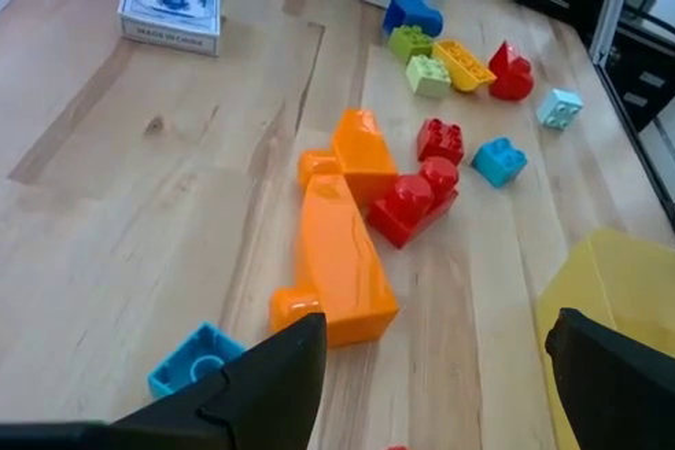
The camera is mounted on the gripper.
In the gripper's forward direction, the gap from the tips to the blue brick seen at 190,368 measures 5.9 centimetres.
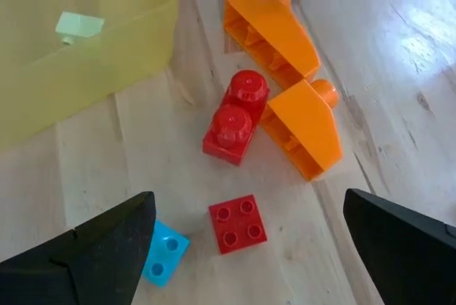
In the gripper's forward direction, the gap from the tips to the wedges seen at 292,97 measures 11.5 centimetres.
